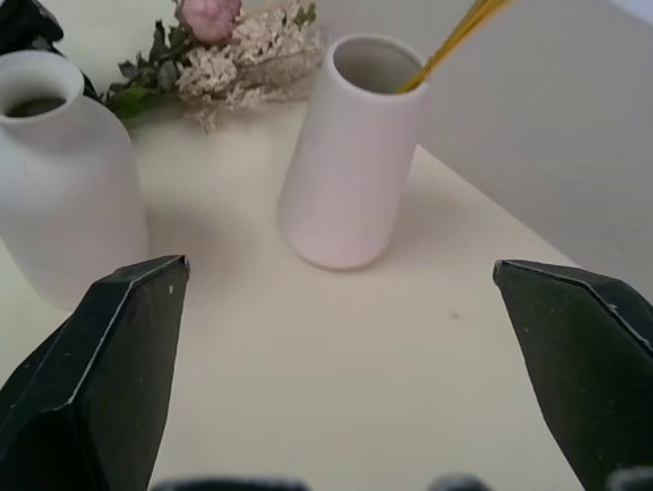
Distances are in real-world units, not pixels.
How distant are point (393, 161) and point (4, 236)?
0.693ft

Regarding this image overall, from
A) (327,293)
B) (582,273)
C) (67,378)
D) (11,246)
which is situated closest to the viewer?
(67,378)

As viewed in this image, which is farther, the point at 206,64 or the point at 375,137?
the point at 206,64

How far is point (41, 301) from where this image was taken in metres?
0.31

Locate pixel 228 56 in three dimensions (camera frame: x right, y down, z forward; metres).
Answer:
(-0.074, -0.144, 0.386)

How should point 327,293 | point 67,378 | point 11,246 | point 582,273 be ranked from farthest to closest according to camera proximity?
point 327,293, point 11,246, point 582,273, point 67,378

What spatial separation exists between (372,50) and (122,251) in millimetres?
179

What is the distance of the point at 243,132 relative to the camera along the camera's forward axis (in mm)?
424

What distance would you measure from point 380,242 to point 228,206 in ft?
0.37

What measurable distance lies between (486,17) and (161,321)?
205mm

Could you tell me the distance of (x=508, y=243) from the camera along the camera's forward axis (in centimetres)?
41.7

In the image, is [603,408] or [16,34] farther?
[16,34]

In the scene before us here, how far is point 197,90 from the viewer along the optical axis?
38.5 cm

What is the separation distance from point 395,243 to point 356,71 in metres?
0.14

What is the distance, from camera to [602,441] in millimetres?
76

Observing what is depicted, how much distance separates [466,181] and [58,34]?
32.7 cm

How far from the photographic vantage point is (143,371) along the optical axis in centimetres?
7.6

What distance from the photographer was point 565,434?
0.09m

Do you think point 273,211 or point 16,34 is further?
point 273,211

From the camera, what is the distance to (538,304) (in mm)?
90

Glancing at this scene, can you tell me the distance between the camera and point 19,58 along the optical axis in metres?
0.23

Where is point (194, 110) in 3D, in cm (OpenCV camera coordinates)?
(-10.8, -11.1, 41.8)

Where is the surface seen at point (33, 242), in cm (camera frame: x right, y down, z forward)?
(-14.6, -0.2, 25.1)
